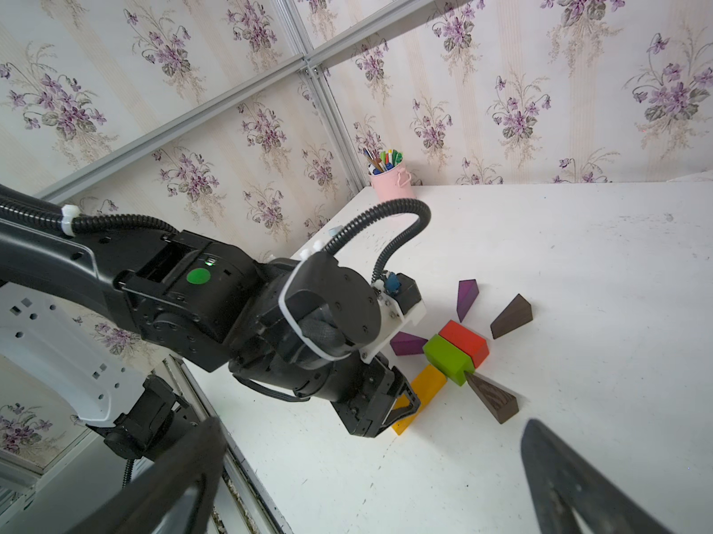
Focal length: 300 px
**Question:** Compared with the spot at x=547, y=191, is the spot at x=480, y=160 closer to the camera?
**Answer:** no

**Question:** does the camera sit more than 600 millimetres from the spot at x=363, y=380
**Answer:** no

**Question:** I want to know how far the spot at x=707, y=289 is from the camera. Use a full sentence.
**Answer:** The z-distance from the camera to the spot at x=707, y=289 is 340 millimetres.

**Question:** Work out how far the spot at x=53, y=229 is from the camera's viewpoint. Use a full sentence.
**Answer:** The distance between the camera and the spot at x=53, y=229 comes out to 215 millimetres.

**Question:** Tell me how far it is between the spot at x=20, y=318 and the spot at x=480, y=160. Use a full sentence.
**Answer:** Measured point to point, the spot at x=20, y=318 and the spot at x=480, y=160 are 818 millimetres apart.

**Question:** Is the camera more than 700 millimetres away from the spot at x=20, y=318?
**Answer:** no

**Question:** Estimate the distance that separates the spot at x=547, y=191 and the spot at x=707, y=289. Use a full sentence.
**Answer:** The spot at x=547, y=191 and the spot at x=707, y=289 are 312 millimetres apart.

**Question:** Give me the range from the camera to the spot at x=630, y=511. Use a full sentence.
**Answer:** From where the picture was taken, the spot at x=630, y=511 is about 59 millimetres away.

